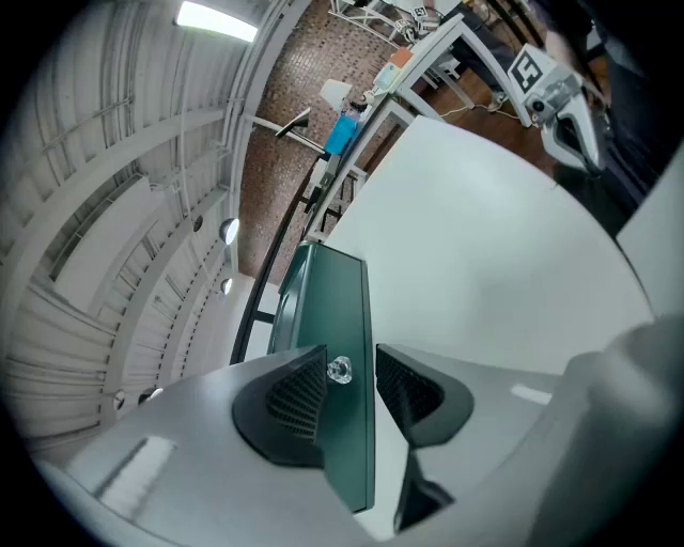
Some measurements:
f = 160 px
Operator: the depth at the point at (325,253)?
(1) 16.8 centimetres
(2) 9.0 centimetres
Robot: 1
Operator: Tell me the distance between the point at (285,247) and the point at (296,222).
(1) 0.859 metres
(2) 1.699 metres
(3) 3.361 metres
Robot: 1
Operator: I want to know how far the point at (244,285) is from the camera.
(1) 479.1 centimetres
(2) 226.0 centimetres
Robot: 1
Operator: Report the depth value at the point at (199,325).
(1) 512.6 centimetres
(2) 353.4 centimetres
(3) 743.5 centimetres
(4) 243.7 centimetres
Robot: 2
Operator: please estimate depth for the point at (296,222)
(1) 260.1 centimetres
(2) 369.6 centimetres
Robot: 2
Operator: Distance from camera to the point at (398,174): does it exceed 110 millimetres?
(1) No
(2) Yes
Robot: 2
